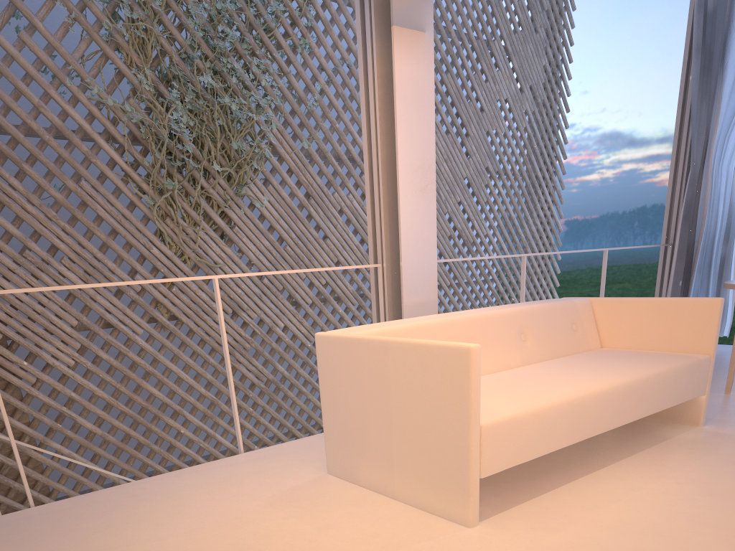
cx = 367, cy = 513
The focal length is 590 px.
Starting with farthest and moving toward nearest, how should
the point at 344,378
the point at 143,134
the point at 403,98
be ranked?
the point at 143,134 → the point at 403,98 → the point at 344,378

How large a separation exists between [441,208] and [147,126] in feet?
7.01

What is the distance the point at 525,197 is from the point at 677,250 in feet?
7.74

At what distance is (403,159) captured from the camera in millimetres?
1699

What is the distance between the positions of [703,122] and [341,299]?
2.00m

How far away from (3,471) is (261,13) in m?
2.53

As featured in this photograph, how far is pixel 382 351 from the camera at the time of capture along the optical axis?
1208 millimetres

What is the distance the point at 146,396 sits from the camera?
14.3 ft

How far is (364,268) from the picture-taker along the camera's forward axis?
3.74 m

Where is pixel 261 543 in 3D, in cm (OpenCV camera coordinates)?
(-21, 6, 115)

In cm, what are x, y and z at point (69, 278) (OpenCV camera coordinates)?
(-130, -102, 257)

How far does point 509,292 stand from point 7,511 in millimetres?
4014

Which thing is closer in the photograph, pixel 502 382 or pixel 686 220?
pixel 502 382

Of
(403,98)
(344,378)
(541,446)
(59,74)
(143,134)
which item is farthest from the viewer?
(143,134)

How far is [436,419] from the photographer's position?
3.74ft

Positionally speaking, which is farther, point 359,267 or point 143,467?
point 143,467

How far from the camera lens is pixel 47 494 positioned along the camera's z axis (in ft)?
9.19

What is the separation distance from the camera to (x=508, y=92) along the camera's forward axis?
4.29 metres

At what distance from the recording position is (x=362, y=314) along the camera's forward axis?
5.36m

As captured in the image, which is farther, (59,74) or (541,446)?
(59,74)

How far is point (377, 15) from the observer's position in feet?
5.30

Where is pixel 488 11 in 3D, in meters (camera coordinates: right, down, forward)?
(0.81, -3.36, 3.95)

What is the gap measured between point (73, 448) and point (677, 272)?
151 inches
